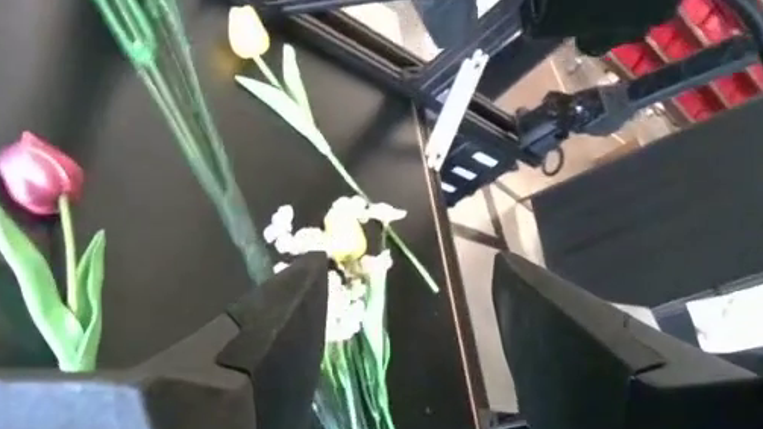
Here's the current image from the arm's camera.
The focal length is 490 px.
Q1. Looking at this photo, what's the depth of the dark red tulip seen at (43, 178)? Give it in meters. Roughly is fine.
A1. 0.27 meters.

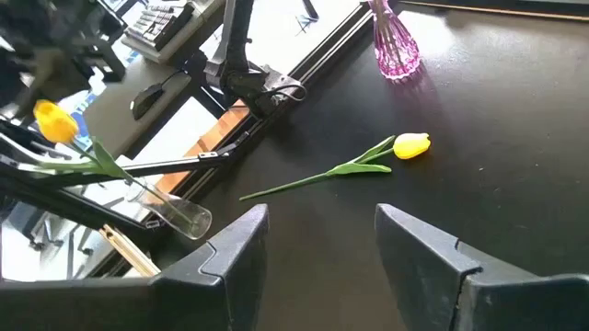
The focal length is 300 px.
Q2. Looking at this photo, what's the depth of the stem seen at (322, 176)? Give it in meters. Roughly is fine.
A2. 0.48 meters.

